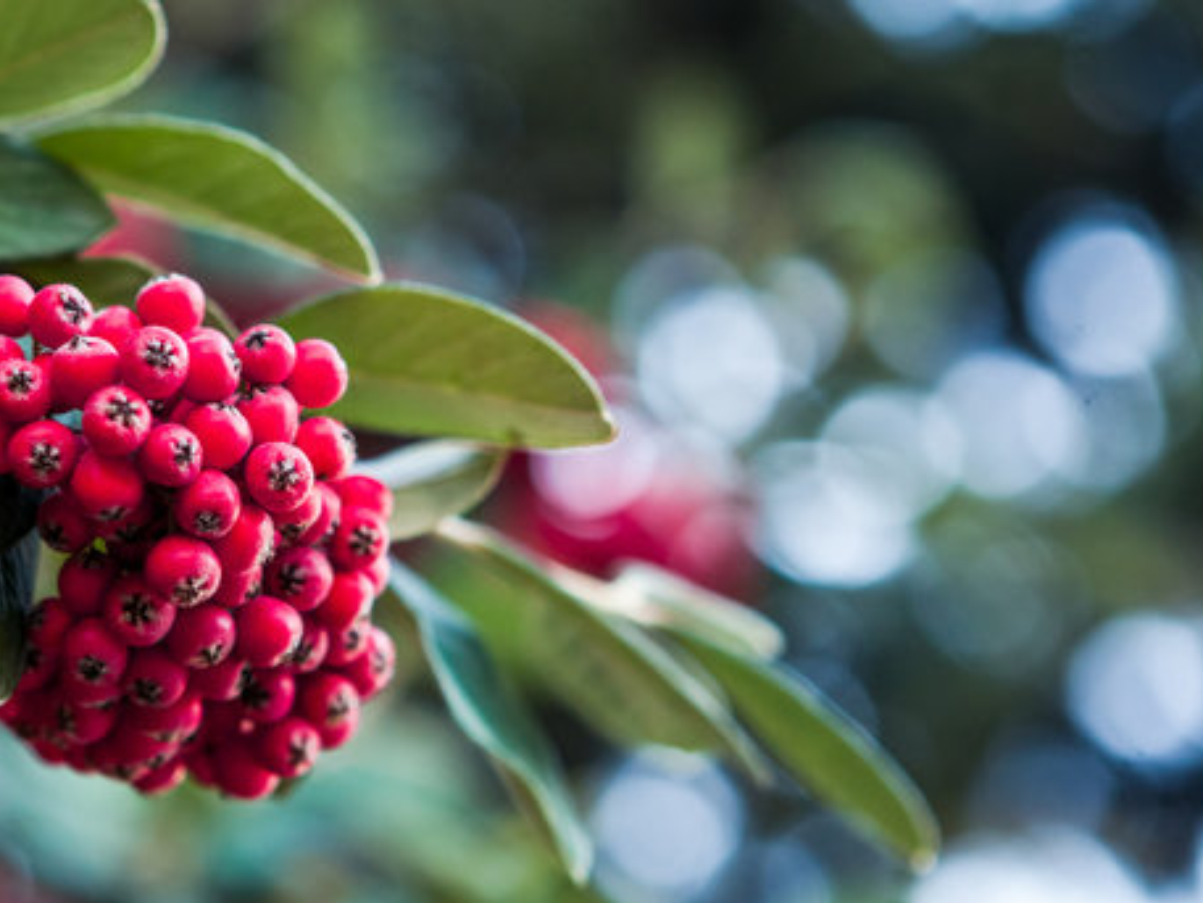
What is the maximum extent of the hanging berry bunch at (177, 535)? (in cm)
~5.6 centimetres.

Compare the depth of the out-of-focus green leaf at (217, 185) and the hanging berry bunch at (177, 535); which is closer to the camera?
The hanging berry bunch.

